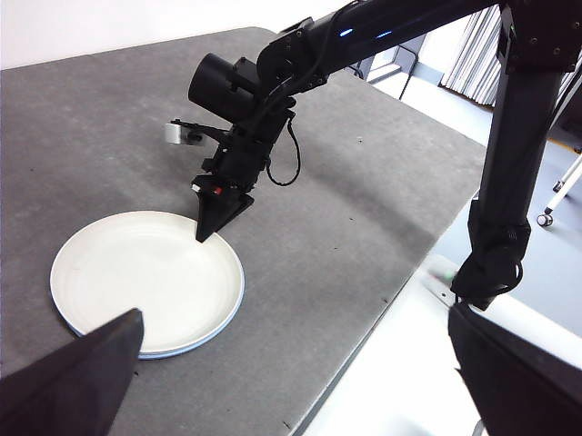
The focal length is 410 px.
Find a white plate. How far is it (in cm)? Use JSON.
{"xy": [136, 267], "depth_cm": 50.3}
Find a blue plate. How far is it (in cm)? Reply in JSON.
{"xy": [186, 347], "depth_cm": 43.7}
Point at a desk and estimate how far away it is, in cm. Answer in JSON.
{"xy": [365, 182], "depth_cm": 76.4}
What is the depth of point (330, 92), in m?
1.010
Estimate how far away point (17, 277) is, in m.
0.461
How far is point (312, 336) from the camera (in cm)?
49.4
